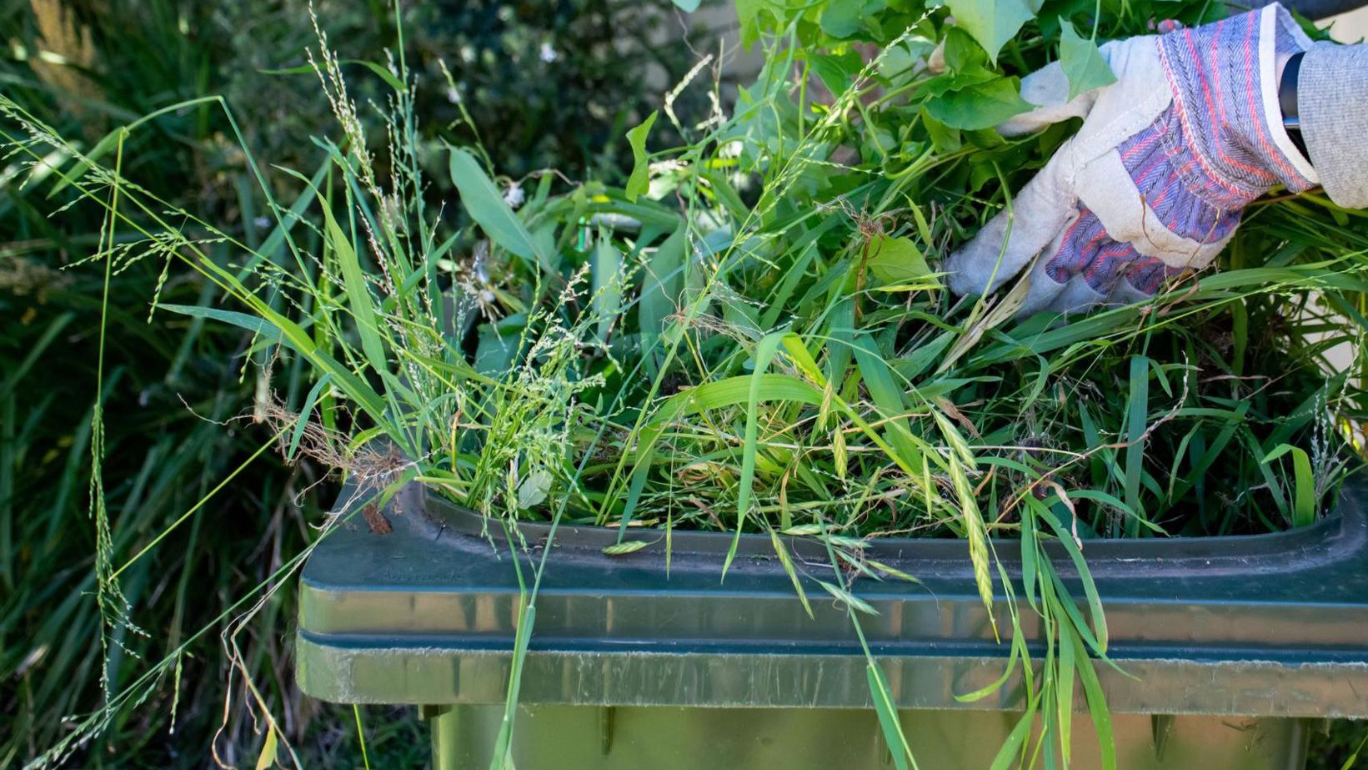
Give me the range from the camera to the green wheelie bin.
93.8 centimetres
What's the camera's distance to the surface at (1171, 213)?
106.3 centimetres
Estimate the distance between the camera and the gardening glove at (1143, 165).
106.0 centimetres
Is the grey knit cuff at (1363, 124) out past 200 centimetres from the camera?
No
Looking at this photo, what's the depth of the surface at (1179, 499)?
106.6 centimetres
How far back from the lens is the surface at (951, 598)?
93.8 centimetres
